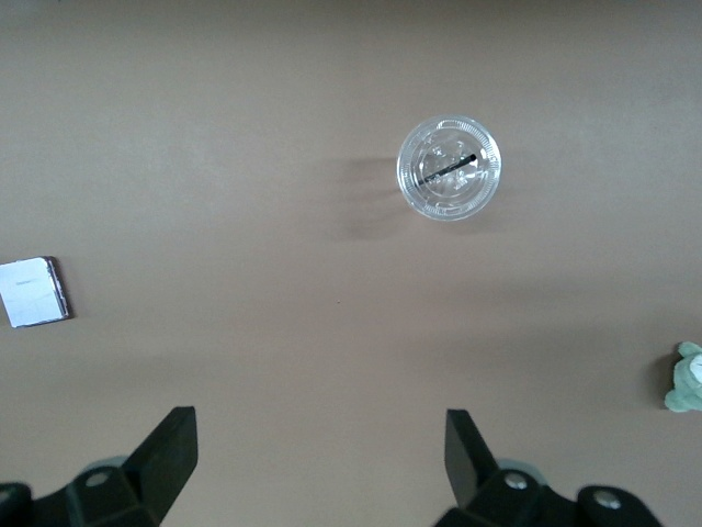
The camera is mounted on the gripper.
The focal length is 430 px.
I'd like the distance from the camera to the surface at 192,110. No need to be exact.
It's 53 cm away.

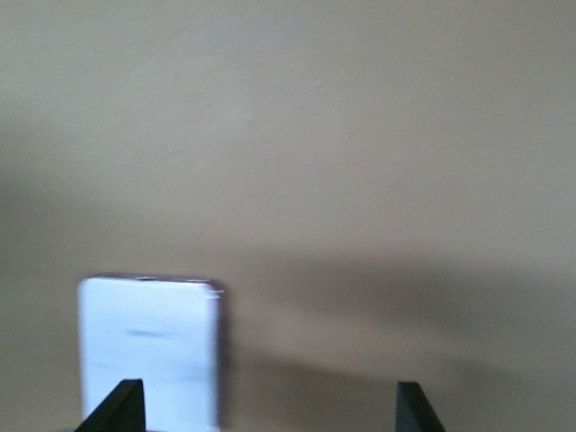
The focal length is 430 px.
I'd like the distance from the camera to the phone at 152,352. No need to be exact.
It's 23 cm away.

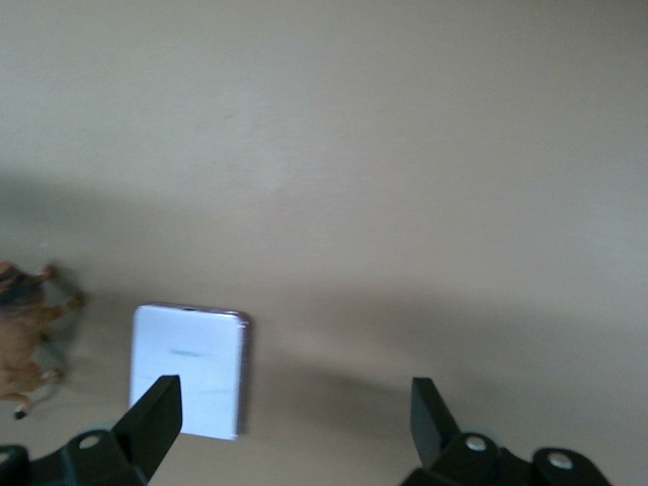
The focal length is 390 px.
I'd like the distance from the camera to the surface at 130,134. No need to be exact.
It's 27 cm away.

